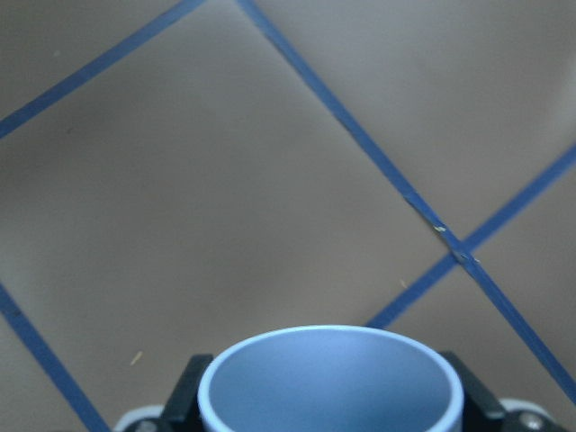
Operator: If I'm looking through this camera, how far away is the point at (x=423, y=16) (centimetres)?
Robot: About 30.2 cm.
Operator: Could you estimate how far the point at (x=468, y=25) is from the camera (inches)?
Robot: It's 12.0 in away.
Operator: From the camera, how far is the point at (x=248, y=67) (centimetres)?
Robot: Roughly 28.5 cm.
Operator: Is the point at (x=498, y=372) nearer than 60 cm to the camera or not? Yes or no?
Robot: Yes.
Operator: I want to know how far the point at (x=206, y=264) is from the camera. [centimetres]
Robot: It's about 26.2 cm away.
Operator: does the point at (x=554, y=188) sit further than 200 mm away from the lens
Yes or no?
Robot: Yes.
